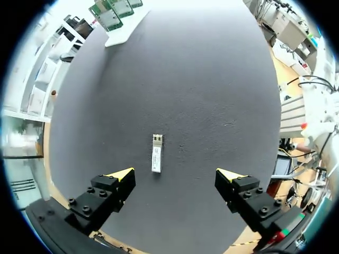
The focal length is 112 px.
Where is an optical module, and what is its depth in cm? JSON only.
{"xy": [157, 153], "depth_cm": 15.7}
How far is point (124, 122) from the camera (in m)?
0.176
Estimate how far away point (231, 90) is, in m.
0.161
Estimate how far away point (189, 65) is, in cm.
17.3
